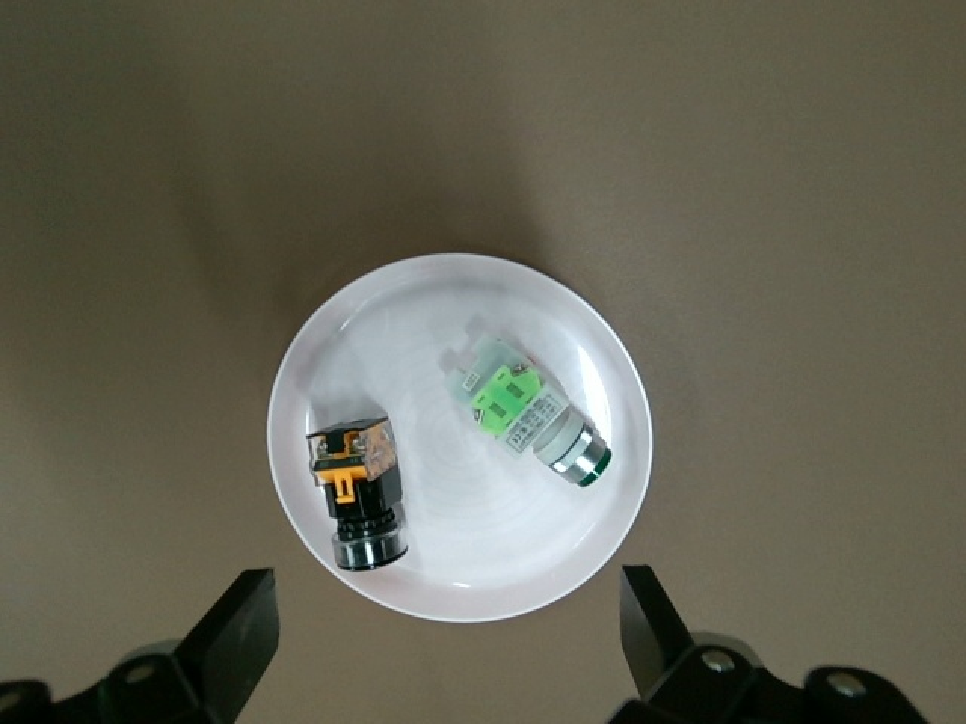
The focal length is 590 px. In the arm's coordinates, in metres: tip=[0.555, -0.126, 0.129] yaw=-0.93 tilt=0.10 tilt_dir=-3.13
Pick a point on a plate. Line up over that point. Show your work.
Plate: at (504, 536)
Going straight down, the gripper lands at: (477, 432)
Gap right in the picture ≈ 0.014 m
Gap up in the picture ≈ -0.055 m
Picture right, in the arm's axes = (cos(yaw), sin(yaw)) = (cos(-0.93), sin(-0.93)) = (0.598, -0.802)
Picture up, in the arm's axes = (-sin(yaw), cos(yaw)) = (0.802, 0.598)
Move = gap right · picture right + gap up · picture up = 0.014 · (0.598, -0.802) + (-0.055) · (0.802, 0.598) = (-0.036, -0.044) m
New position = tip + move = (0.555, -0.126) + (-0.036, -0.044) = (0.519, -0.170) m
Distance to move = √((-0.036)² + (-0.044)²) = 0.057 m
Lined up before moving (within 0.02 m)? 0.057 ≥ 0.02, so no
